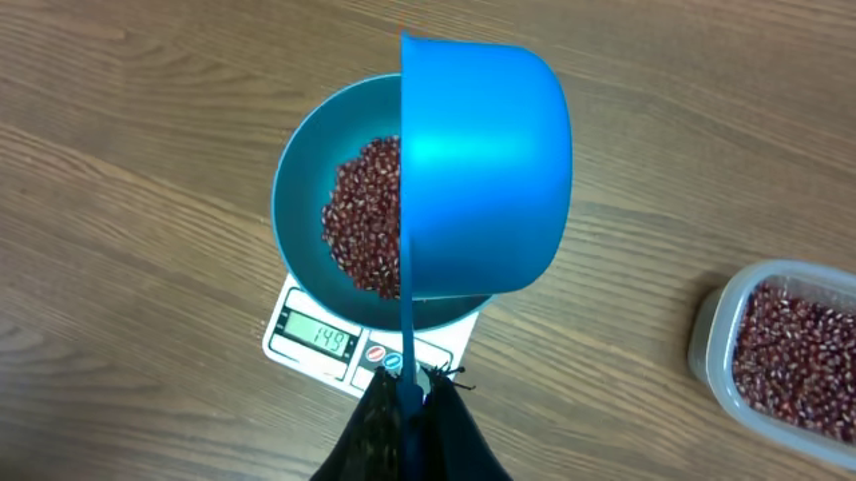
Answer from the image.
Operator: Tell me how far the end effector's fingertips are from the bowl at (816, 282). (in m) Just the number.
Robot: 0.334
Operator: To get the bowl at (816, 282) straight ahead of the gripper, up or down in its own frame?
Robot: down
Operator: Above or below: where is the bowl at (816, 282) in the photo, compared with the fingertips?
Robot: above
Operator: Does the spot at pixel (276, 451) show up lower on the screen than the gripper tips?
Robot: yes
